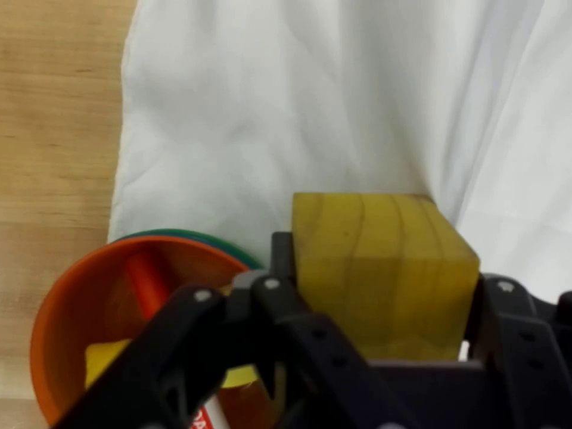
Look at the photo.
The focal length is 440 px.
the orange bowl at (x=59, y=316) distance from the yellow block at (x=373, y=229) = 141 mm
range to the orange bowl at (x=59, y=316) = 191 mm
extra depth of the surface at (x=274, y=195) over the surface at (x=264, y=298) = 125 mm
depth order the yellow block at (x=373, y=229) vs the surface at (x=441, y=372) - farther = the yellow block at (x=373, y=229)
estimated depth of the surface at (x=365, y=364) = 86 mm
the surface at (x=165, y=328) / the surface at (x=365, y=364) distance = 46 mm
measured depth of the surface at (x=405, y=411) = 72 mm
